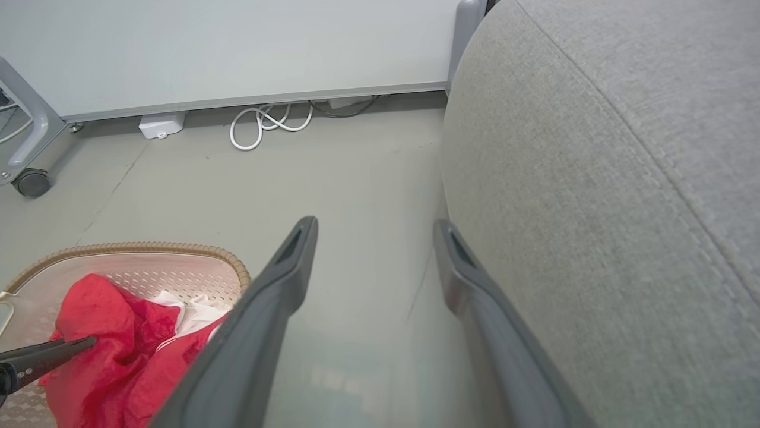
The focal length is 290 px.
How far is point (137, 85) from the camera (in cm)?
60.9
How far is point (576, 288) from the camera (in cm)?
13.5
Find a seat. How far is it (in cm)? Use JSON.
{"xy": [594, 179], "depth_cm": 13.9}
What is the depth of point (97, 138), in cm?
71.6
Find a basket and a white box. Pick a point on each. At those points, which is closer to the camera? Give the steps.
Basket: pixel (148, 250), depth ≈ 32.0 cm
White box: pixel (161, 125), depth ≈ 69.1 cm
Comparison: 32.0 < 69.1
Closer to the camera: basket
